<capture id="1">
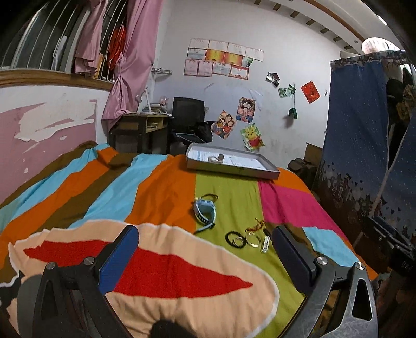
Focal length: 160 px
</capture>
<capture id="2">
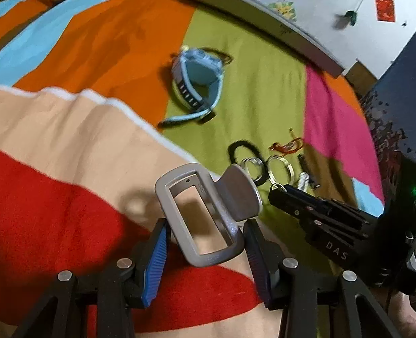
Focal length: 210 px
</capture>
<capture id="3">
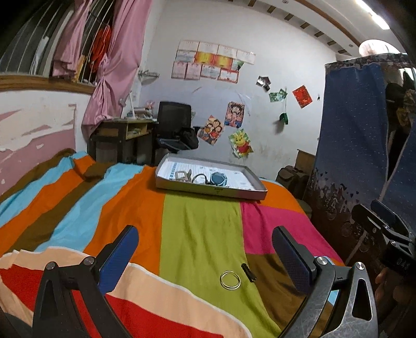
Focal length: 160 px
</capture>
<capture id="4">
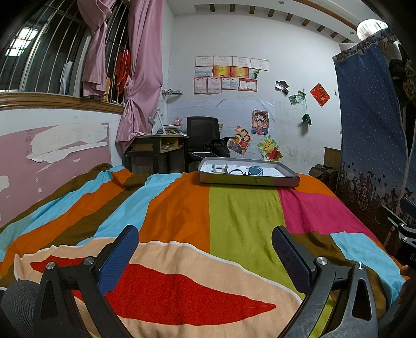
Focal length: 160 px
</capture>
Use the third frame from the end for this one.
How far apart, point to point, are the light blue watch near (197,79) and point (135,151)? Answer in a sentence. The actual distance between the light blue watch near (197,79) and point (135,151) is close to 11.8 cm.
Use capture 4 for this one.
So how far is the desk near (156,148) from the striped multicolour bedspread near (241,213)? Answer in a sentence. The estimated distance from the striped multicolour bedspread near (241,213) to the desk near (156,148) is 102.2 cm.
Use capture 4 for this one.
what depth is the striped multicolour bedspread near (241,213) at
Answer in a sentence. The distance between the camera and the striped multicolour bedspread near (241,213) comes out to 42.0 cm.
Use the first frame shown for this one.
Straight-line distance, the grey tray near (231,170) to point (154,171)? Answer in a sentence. Measured point to point, the grey tray near (231,170) and point (154,171) are 28.4 cm apart.
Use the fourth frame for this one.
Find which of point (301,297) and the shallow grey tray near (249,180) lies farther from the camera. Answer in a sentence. Comparing the shallow grey tray near (249,180) and point (301,297), the more distant object is the shallow grey tray near (249,180).
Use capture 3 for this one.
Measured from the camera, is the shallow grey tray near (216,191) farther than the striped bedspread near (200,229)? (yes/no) Yes
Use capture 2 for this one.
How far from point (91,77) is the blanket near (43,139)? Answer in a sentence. From the blanket near (43,139) to point (91,77) it is 8.2 cm.
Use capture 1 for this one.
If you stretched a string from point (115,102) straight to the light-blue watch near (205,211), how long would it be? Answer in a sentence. The straight-line distance between point (115,102) and the light-blue watch near (205,211) is 124.4 cm.
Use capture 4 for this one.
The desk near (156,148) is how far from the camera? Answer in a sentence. The desk near (156,148) has a depth from the camera of 124.0 cm.
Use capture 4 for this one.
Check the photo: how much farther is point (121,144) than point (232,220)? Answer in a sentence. Depth-wise, point (121,144) exceeds point (232,220) by 81.6 cm.
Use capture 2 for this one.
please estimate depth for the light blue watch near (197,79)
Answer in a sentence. From the lens, the light blue watch near (197,79) is about 21.9 cm away.
